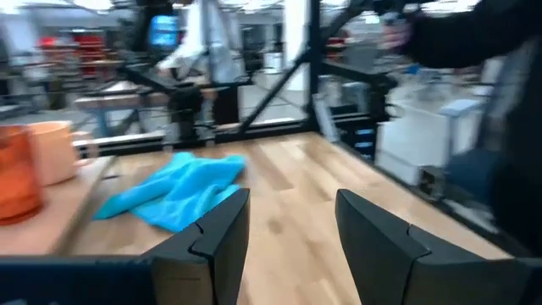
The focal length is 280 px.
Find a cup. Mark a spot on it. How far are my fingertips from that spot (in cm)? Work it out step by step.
Where the fingertips would meet: at (298, 203), depth ≈ 11.0 cm
Cup: at (21, 199), depth ≈ 35.4 cm
Ahead = object depth − fingertip depth = 35.4 − 11.0 = 24.4 cm
Right of the fingertips ≈ -33.8 cm
Down from the fingertips ≈ 3.9 cm
Distance = √(ahead² + right² + down²) = √(24.4² + (-33.8)² + 3.9²) = 41.9 cm
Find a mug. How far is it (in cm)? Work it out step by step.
Pixel: (59, 162)
Edges: (59, 121), (71, 177)
Size in the image = √((71 − 59)² + (177 − 121)²) = 57 px
Actual size ≈ 9.6 cm
Distance = focal length × actual size ÷ size in the image = 280 × 9.6 ÷ 57 = 47.2 cm
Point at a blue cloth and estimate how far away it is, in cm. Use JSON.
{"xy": [181, 191], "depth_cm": 46.7}
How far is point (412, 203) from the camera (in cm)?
45.3
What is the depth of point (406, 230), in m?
0.070
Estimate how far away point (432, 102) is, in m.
4.381
